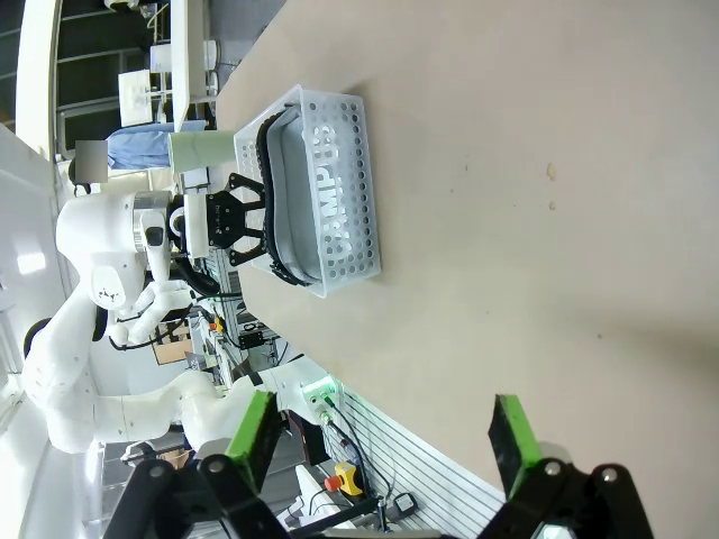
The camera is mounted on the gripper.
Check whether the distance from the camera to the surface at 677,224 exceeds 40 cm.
no
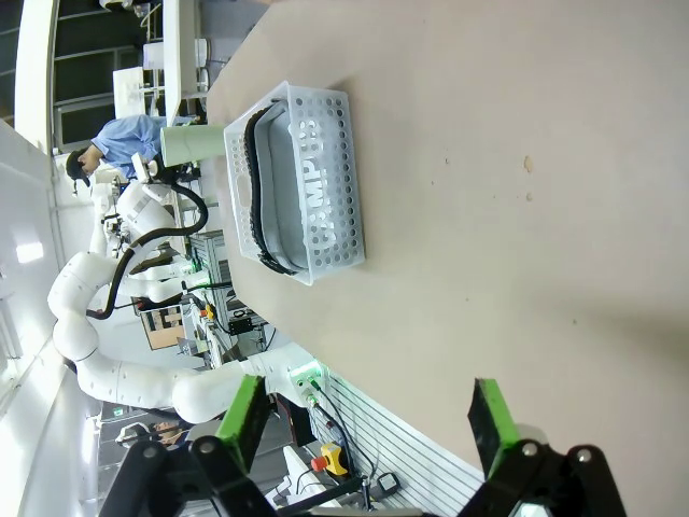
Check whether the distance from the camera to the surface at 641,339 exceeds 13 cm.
yes
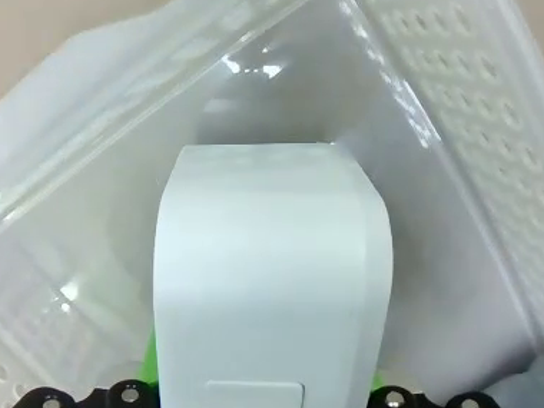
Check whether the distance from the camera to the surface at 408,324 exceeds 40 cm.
no
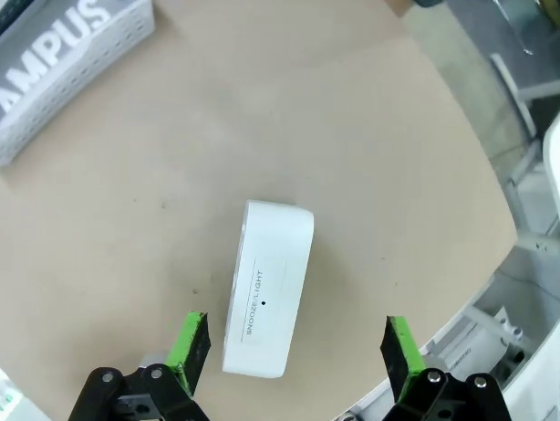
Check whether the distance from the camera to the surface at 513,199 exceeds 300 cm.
no
